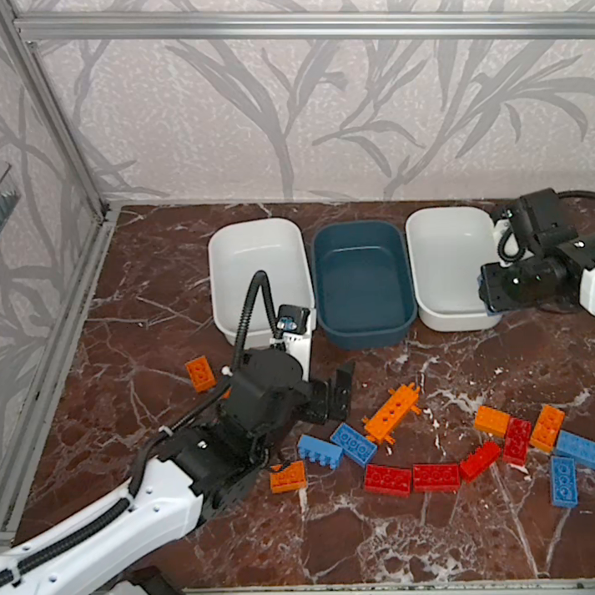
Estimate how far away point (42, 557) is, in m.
0.46
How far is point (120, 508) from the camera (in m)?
0.52
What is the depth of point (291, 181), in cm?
123.6
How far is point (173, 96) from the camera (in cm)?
108.0
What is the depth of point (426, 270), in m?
1.09
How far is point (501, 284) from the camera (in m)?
0.82
